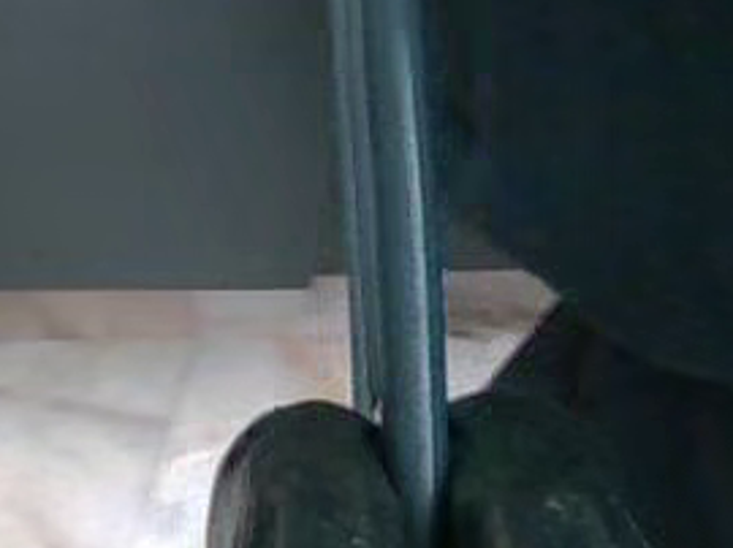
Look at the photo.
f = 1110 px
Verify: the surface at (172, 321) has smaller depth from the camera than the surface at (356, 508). No
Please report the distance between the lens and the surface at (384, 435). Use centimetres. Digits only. 8.3
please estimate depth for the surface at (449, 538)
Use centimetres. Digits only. 7.6
